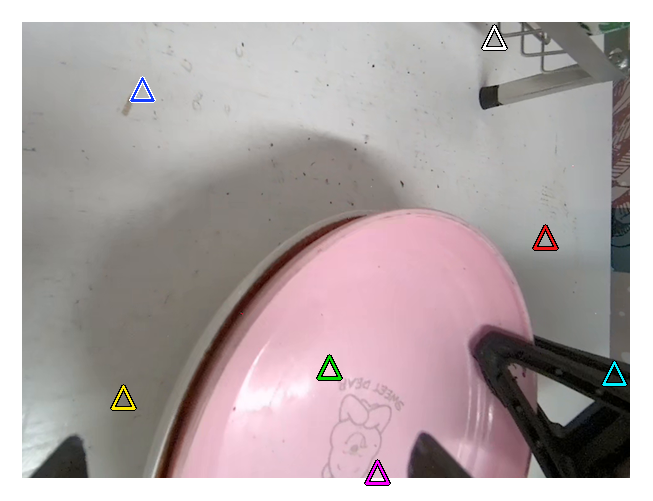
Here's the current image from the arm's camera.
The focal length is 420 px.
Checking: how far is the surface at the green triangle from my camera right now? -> ~18.7 cm
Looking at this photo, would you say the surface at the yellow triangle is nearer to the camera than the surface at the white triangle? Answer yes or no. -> yes
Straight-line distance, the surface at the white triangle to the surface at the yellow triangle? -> ~36.4 cm
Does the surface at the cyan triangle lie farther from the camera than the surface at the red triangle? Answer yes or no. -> no
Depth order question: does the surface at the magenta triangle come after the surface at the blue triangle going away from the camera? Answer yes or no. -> yes
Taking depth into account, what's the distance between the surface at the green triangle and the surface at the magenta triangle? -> ~6.5 cm
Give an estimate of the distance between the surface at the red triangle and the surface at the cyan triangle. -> ~24.6 cm
